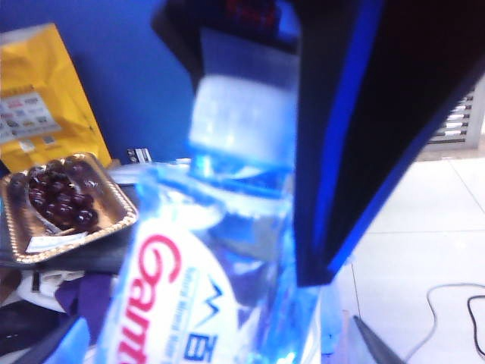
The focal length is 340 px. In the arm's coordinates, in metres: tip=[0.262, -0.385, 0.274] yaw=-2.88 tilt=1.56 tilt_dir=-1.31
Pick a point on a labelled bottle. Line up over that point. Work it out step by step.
Labelled bottle: at (204, 274)
Spot straight below the gripper: (215, 320)
Error right in the image ≈ 0.007 m, after correcting for the viewing angle (in raw pixels, the point is left of the landing spot)
Error up in the image ≈ -0.011 m, after correcting for the viewing angle (in raw pixels, the point is above the landing spot)
Image right, in the arm's axes = (cos(yaw), sin(yaw)) = (cos(-2.88), sin(-2.88)) = (-0.966, -0.259)
Image up, in the arm's axes = (-sin(yaw), cos(yaw)) = (0.259, -0.966)
Move = error right · image right + error up · image up = 0.007 · (-0.966, -0.259) + (-0.011) · (0.259, -0.966) = (-0.010, 0.009) m
New position = tip + move = (0.262, -0.385) + (-0.010, 0.009) = (0.252, -0.376) m
Distance to move = √((-0.010)² + 0.009²) = 0.013 m
Lined up before moving (within 0.02 m)? 0.013 < 0.02, so yes
